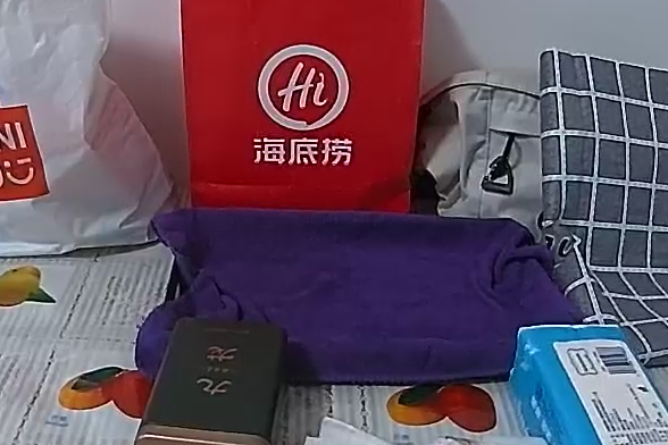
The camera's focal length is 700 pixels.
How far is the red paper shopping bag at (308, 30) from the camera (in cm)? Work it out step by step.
True size ≈ 22.5 cm
Opposite edges: (180, 27), (421, 33)
Apparent size = √((421 − 180)² + (33 − 27)²) = 241 px
Distance from the camera = focal length × true size / apparent size = 700 × 22.5 / 241 = 65.4 cm
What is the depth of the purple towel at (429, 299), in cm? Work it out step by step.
True size ≈ 33.7 cm
Opposite edges: (180, 293), (568, 303)
Apparent size = √((568 − 180)² + (303 − 293)²) = 388 px
Distance from the camera = focal length × true size / apparent size = 700 × 33.7 / 388 = 60.8 cm
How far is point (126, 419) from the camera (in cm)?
48.6
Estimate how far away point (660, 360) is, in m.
0.528
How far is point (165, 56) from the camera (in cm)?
74.2
